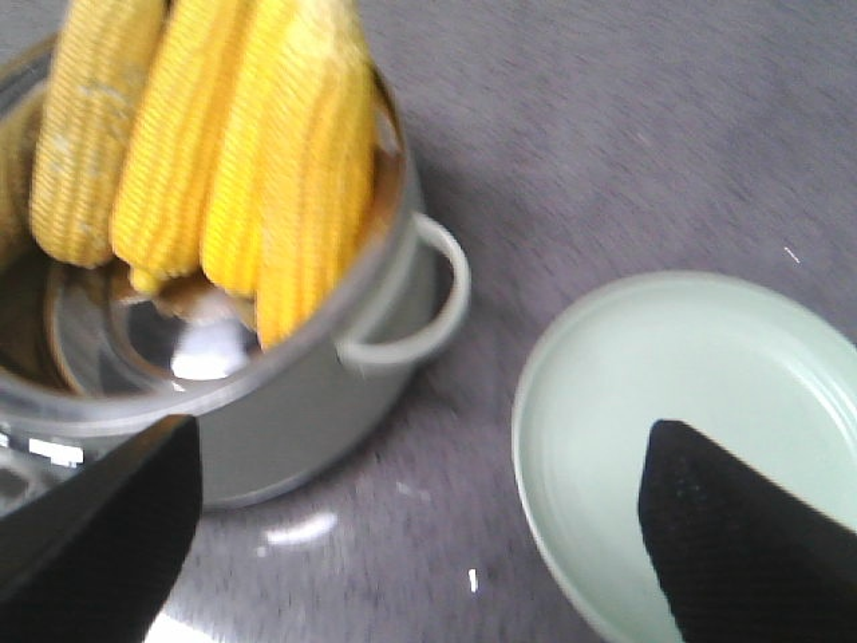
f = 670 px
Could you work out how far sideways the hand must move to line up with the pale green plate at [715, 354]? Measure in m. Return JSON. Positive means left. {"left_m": -0.162}
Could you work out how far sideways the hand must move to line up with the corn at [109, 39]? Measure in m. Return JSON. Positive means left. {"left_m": 0.147}
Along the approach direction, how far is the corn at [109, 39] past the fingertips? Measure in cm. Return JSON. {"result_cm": 23.7}
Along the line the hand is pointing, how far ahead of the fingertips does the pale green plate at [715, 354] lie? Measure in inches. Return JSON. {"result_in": 9.2}
